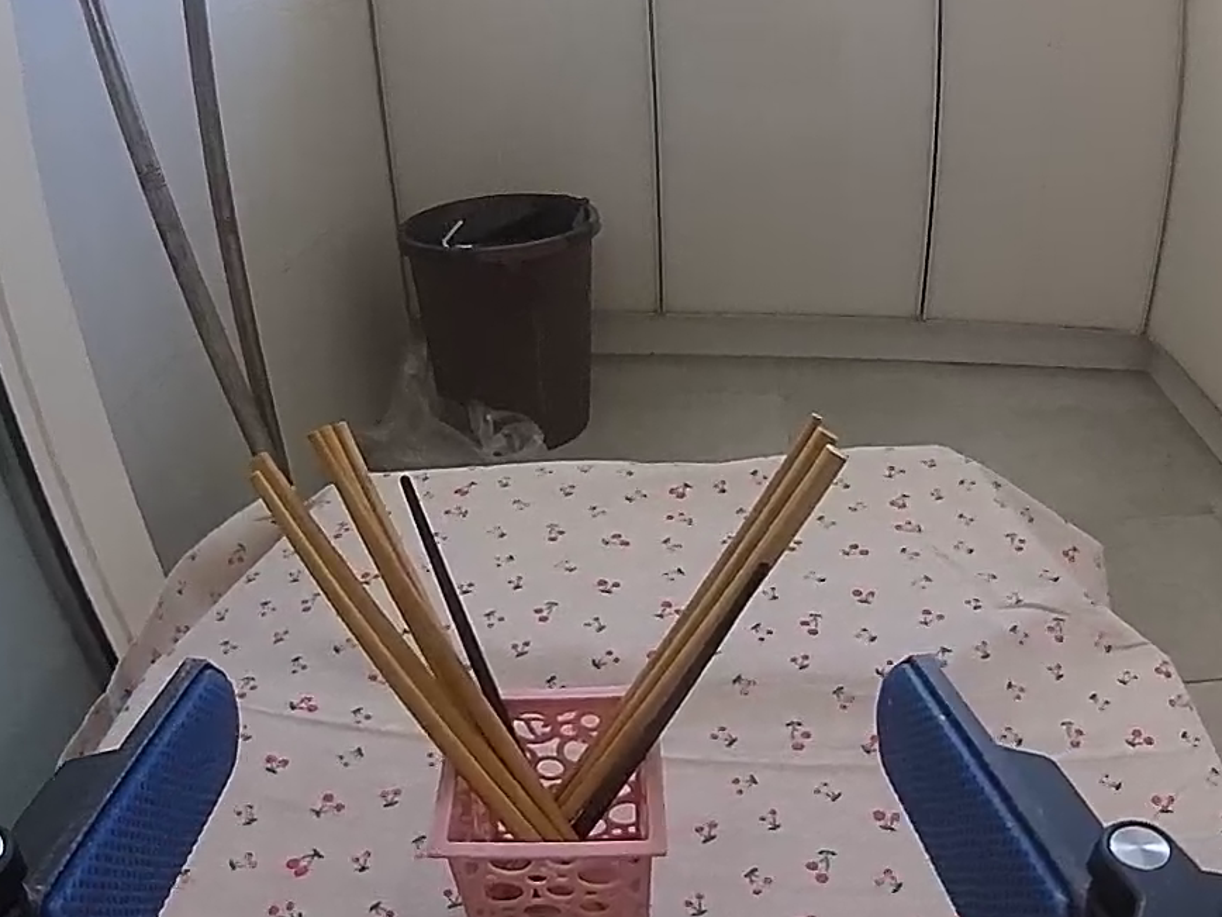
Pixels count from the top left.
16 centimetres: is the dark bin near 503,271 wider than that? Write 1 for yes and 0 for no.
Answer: 1
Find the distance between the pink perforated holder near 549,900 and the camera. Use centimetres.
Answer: 27.4
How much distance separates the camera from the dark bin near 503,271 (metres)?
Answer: 1.008
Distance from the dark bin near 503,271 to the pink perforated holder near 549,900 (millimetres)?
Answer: 819
